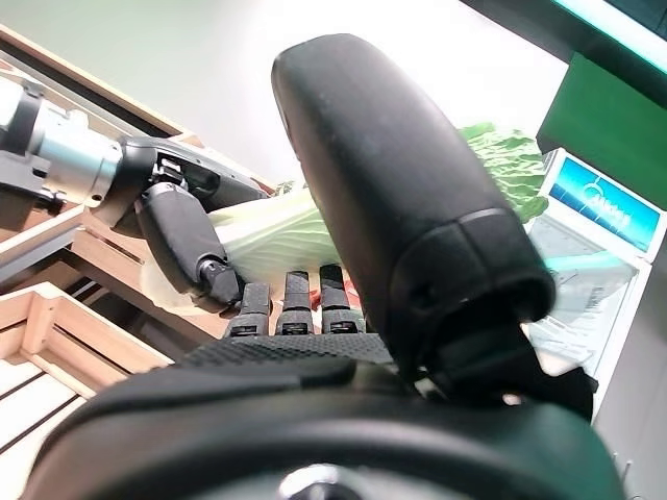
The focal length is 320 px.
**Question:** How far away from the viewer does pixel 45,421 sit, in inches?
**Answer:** 19.1 in

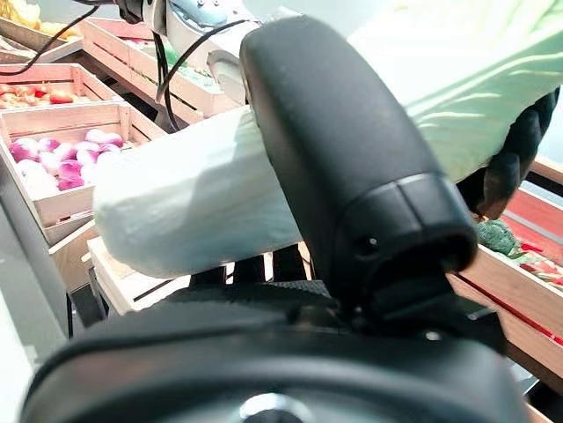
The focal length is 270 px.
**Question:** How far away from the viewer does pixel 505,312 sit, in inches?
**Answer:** 15.9 in

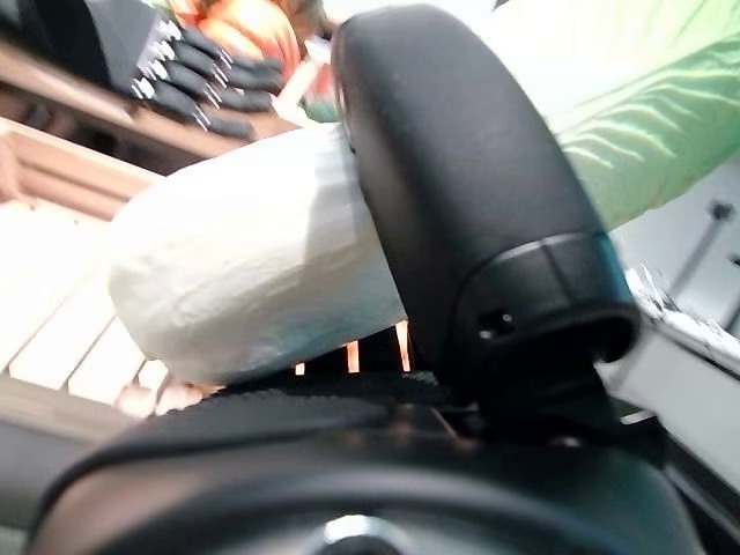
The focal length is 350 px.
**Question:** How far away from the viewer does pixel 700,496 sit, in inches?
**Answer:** 44.1 in

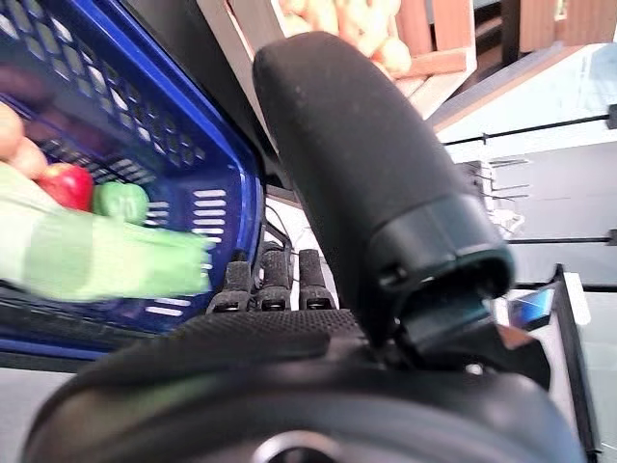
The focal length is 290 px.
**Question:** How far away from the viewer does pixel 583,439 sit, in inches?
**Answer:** 45.1 in

